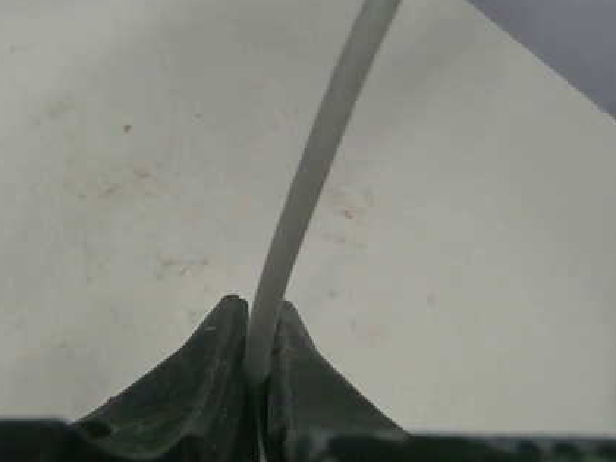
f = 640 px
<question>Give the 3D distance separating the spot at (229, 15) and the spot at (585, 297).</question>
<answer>Roughly 0.291m.</answer>
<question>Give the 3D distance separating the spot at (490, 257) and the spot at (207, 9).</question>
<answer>Roughly 0.237m.</answer>
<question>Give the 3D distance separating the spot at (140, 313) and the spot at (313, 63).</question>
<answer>Roughly 0.211m.</answer>
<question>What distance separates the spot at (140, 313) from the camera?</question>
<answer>Roughly 0.291m.</answer>
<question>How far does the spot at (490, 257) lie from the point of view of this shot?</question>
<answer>Roughly 0.395m.</answer>
